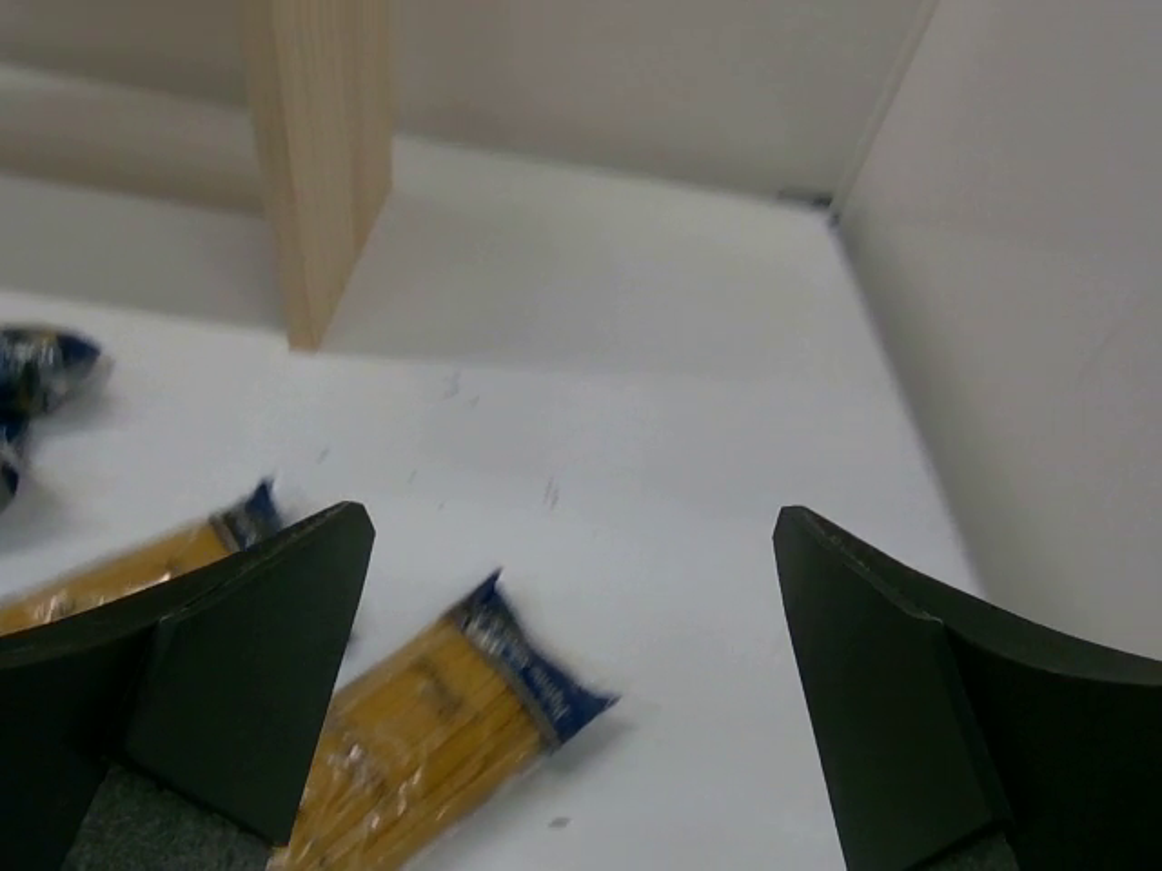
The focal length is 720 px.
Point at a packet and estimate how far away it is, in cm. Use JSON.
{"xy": [462, 708], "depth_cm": 25.9}
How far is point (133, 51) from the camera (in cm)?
56.2
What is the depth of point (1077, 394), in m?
0.375
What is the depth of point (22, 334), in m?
0.330
